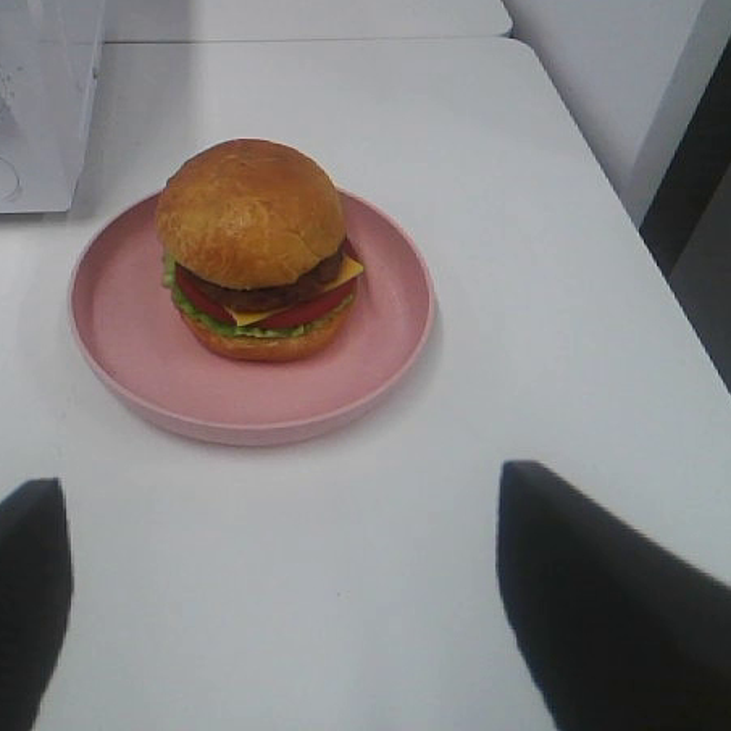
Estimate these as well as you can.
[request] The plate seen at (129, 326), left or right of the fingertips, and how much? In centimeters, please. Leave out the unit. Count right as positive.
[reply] -7.6
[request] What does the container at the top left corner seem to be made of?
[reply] Clear plastic
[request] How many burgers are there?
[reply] One burger
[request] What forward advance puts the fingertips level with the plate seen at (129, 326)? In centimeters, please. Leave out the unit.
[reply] 33.5
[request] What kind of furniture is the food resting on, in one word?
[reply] Table
